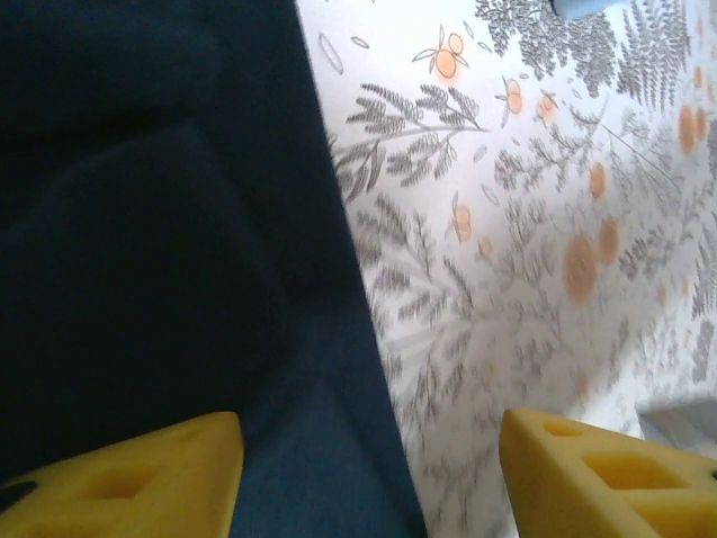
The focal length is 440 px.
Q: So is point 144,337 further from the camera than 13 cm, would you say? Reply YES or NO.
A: NO.
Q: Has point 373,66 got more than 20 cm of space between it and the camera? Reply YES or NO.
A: NO.
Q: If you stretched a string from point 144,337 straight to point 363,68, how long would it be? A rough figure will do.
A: 11 cm
